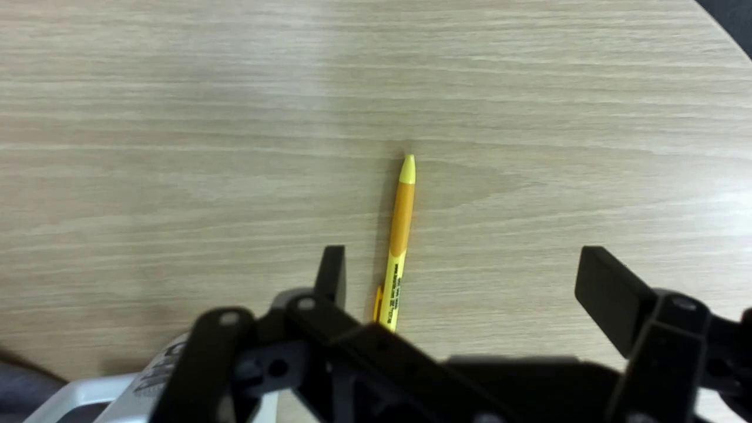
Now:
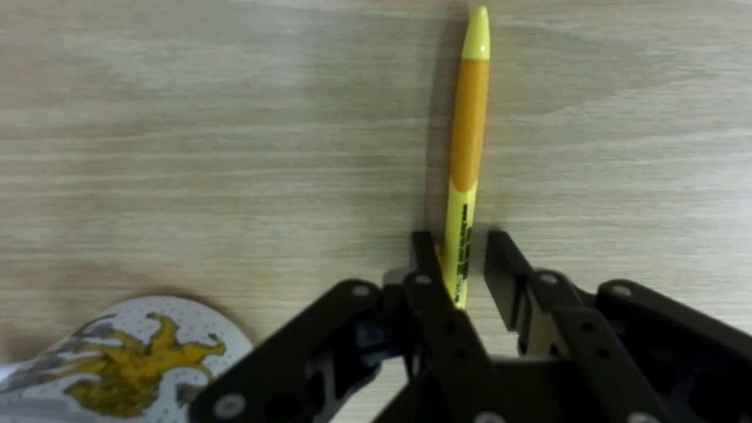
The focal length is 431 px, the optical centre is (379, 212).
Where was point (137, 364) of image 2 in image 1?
hidden
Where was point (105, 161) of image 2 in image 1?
[178, 244]
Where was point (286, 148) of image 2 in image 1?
[293, 232]
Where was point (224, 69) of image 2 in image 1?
[255, 189]
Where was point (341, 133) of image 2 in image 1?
[326, 223]
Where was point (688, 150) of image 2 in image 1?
[536, 225]
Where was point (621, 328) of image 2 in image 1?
on the gripper
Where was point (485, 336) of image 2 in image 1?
[423, 344]
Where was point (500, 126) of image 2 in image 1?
[423, 216]
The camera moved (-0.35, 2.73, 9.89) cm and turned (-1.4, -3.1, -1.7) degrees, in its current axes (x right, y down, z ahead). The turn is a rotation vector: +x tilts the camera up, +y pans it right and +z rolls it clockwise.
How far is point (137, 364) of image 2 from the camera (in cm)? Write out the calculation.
In image 1: hidden, so can't triangulate
Estimated depth ≈ 13.0 cm
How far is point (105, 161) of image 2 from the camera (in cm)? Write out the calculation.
In image 1: (178, 244)
Lens distortion: small
Without the rotation = (178, 244) rotated by (1.4, 3.1, 1.7) degrees = (205, 227)
Disparity in x = 205 − 105 = 100 px
Pixels from centre = 205 − 379 = -174 px
Depth = (focal length × move right − pixels from centre × move ahead) / disparity = (431 × (-0.35) − (-174) × 9.89) / 100 = (-150.85 − (-1720.86)) / 100 = 1570.01 / 100 = 15.7 cm
